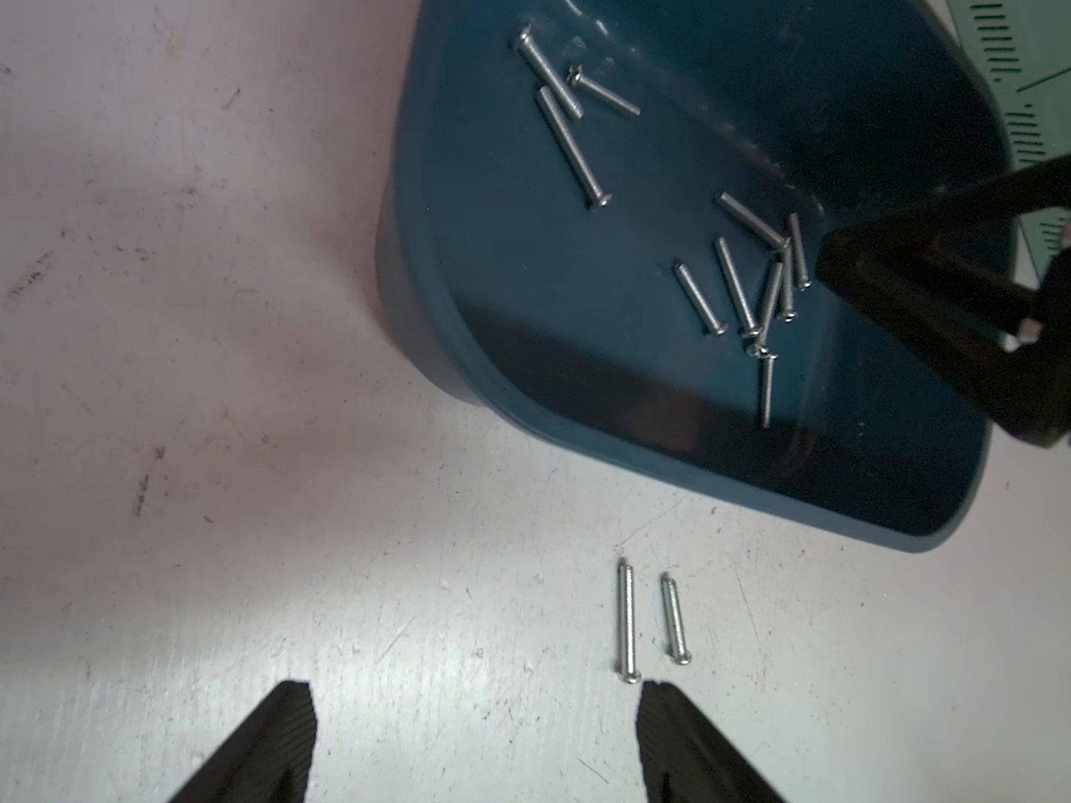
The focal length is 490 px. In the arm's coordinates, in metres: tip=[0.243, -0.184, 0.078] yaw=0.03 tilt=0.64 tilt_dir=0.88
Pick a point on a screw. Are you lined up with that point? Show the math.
Screw: pixel (599, 196)
Spot straight below the gripper: (376, 604)
Error right in the picture ≈ 0.079 m
Error up in the picture ≈ 0.130 m
Picture right, in the arm's axes = (cos(yaw), sin(yaw)) = (cos(0.03), sin(0.03)) = (1.000, 0.030)
Picture up, in the arm's axes = (-sin(yaw), cos(yaw)) = (-0.030, 1.000)
Move = error right · picture right + error up · picture up = 0.079 · (1.000, 0.030) + 0.130 · (-0.030, 1.000) = (0.075, 0.132) m
Target = tip + move = (0.243, -0.184) + (0.075, 0.132) = (0.318, -0.052) m
Length of the move = √(0.075² + 0.132²) = 0.152 m
Lined up (within 0.02 m)? 0.152 ≥ 0.02, so no
